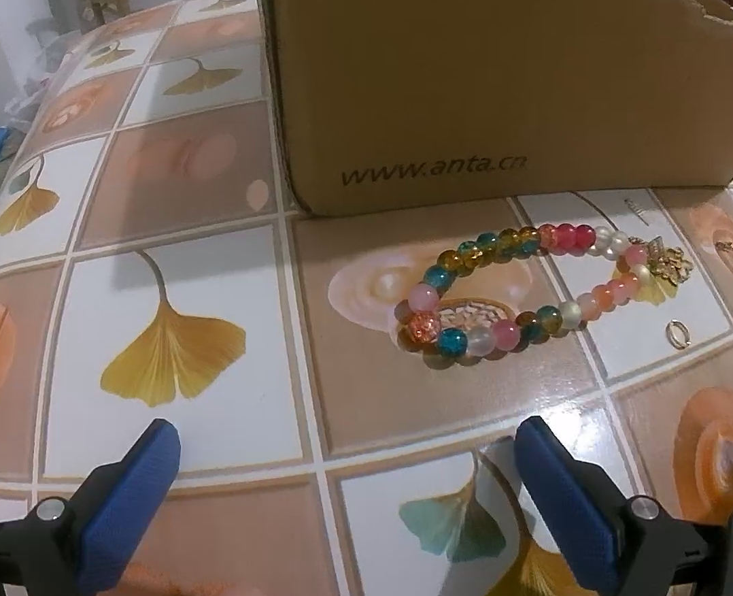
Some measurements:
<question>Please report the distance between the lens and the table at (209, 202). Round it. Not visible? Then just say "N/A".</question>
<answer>Maybe 17 cm.</answer>
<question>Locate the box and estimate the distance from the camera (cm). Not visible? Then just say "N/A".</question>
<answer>(481, 73), 11 cm</answer>
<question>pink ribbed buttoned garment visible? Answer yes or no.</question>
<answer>no</answer>
